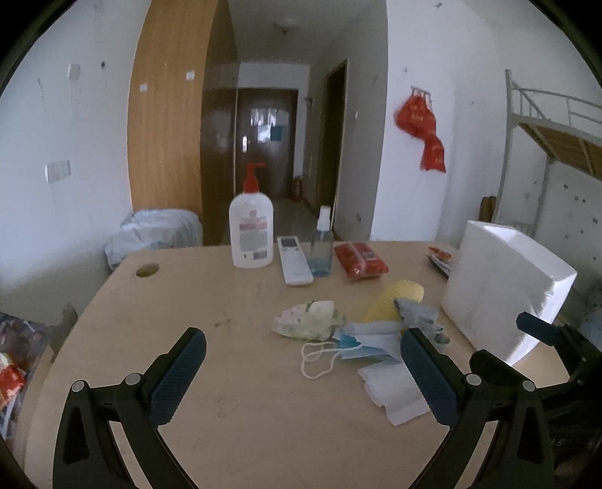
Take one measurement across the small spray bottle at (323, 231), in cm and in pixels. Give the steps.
Physical size: about 13.2 cm
Edges: (317, 277), (327, 206)
Size in pixels = sqrt((327 - 317)^2 + (277 - 206)^2) = 72 px
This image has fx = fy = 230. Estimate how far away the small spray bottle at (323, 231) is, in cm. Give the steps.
Depth = focal length * physical size / size in pixels = 230 * 13.2 / 72 = 42.2 cm
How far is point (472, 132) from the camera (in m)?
1.450
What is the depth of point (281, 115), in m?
3.341
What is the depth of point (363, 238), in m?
1.883
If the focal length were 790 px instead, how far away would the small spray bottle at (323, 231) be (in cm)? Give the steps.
Depth = focal length * physical size / size in pixels = 790 * 13.2 / 72 = 144.8 cm
